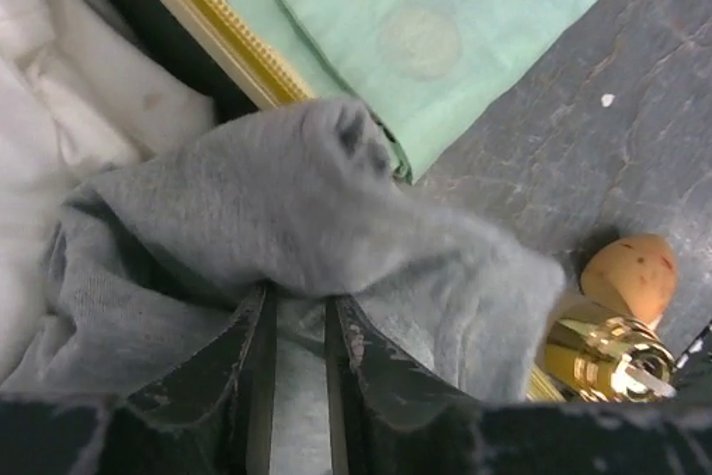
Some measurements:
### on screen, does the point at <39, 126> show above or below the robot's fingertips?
The point at <39, 126> appears above the robot's fingertips in the picture.

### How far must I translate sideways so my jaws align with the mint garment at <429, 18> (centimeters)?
5.5 centimeters to the right or so.

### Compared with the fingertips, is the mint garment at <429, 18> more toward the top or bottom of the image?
The mint garment at <429, 18> is nearer the top of the image than the fingertips.

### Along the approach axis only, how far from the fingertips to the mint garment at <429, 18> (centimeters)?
13.4 centimeters.

